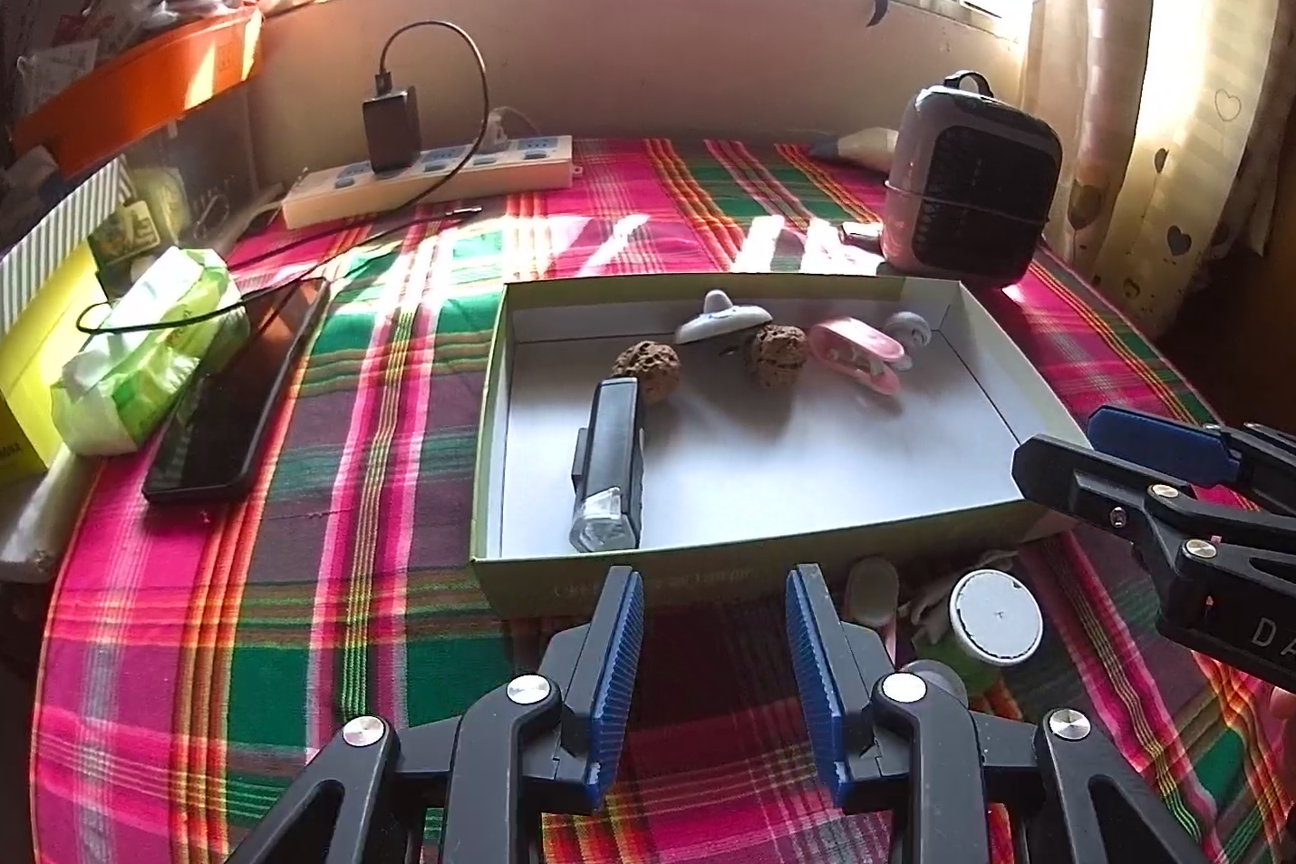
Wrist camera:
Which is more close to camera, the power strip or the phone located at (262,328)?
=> phone
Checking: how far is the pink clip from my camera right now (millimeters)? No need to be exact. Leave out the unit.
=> 257
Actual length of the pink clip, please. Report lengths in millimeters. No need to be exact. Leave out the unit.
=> 45
